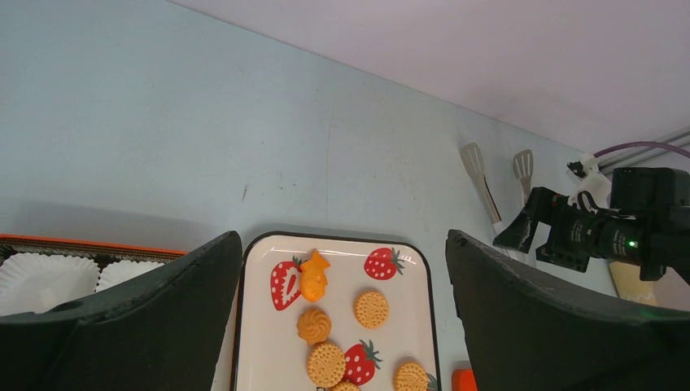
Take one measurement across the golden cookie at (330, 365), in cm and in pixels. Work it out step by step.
Actual span ≈ 4.6 cm
Edges: (307, 365), (345, 365)
Span in pixels = 345 - 307 = 38 px
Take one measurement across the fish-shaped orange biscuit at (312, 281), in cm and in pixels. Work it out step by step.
Actual span ≈ 6.3 cm
Edges: (310, 300), (317, 250)
Span in pixels = √((317 - 310)² + (300 - 250)²) = 50 px
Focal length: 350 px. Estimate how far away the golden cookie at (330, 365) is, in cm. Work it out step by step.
Depth = focal length · actual span / span in pixels = 350 · 4.6 / 38 = 42.4 cm
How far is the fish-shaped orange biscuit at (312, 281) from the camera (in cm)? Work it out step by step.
Depth = focal length · actual span / span in pixels = 350 · 6.3 / 50 = 44.1 cm
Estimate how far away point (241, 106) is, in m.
0.492
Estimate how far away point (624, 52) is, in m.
0.541
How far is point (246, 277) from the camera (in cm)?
41.3
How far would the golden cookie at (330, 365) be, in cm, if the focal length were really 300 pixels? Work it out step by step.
Depth = focal length · actual span / span in pixels = 300 · 4.6 / 38 = 36.3 cm
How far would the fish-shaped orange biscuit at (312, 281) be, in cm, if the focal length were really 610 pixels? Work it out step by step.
Depth = focal length · actual span / span in pixels = 610 · 6.3 / 50 = 76.9 cm
